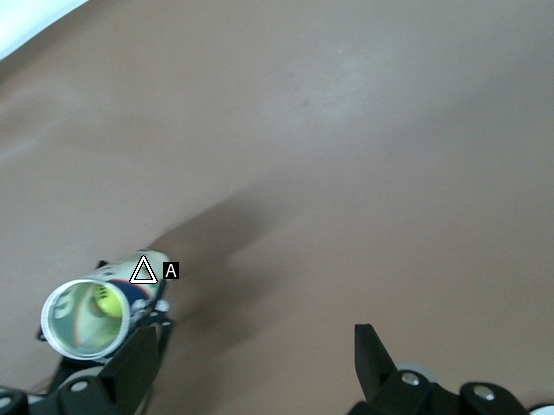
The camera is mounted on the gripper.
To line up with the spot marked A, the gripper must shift left.
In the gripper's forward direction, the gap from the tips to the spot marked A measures 23.3 cm.
